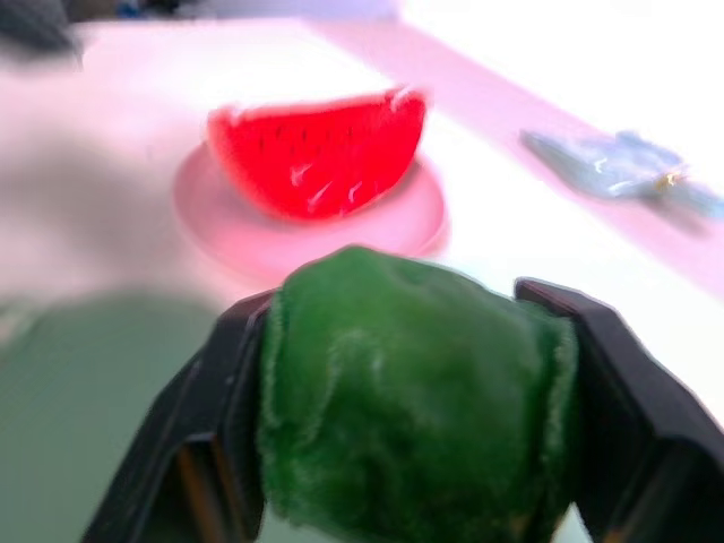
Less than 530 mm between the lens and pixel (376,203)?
Yes
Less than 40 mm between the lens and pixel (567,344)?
No
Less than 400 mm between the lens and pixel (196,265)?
Yes
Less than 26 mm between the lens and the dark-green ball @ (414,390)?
No
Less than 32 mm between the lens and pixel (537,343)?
No
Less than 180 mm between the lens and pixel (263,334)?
Yes
